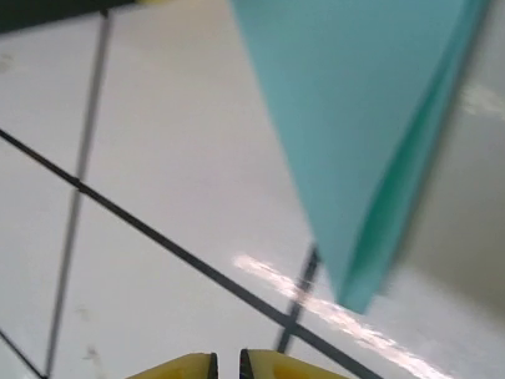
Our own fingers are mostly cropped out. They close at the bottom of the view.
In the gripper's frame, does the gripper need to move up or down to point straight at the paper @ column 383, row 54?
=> up
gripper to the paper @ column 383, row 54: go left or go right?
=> right
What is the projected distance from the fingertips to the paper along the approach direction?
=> 0.05 metres
